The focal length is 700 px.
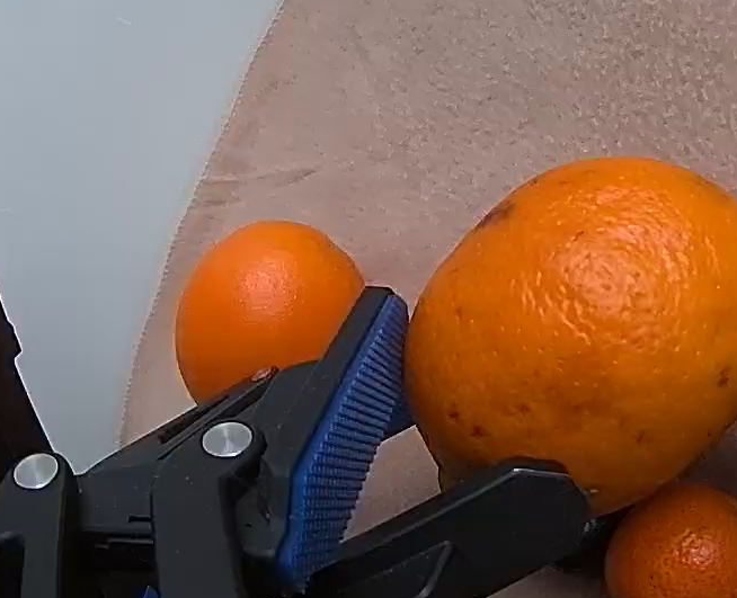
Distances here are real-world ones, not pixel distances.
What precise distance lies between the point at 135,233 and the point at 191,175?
0.143 feet

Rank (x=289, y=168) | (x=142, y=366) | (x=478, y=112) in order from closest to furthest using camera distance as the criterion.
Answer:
1. (x=478, y=112)
2. (x=289, y=168)
3. (x=142, y=366)

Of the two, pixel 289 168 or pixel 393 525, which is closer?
pixel 393 525

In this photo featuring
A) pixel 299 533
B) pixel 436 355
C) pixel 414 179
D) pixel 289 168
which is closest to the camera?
pixel 299 533

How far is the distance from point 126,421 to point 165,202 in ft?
0.437

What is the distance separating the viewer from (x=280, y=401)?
98 millimetres

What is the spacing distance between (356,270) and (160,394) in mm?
179

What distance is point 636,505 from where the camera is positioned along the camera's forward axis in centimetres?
12.7

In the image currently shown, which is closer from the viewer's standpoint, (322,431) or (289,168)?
(322,431)

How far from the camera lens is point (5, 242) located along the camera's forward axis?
0.320 metres

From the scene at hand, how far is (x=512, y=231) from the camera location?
10.4 centimetres

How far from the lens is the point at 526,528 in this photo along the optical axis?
9.7cm

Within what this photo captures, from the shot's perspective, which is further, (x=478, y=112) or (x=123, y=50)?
(x=123, y=50)

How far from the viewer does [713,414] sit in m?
0.097

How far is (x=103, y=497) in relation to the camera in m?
0.088

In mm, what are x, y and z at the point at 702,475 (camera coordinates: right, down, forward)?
(71, 43, 140)

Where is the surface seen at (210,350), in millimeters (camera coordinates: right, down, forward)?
(-52, 18, 221)

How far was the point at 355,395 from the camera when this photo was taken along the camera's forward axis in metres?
0.102

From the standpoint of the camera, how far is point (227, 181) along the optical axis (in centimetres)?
34.8

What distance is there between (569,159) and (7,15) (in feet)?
0.856

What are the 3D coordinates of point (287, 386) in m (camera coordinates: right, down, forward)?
(-0.012, 0.013, 0.100)

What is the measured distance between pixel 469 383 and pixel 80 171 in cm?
28.4

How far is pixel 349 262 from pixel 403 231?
22mm
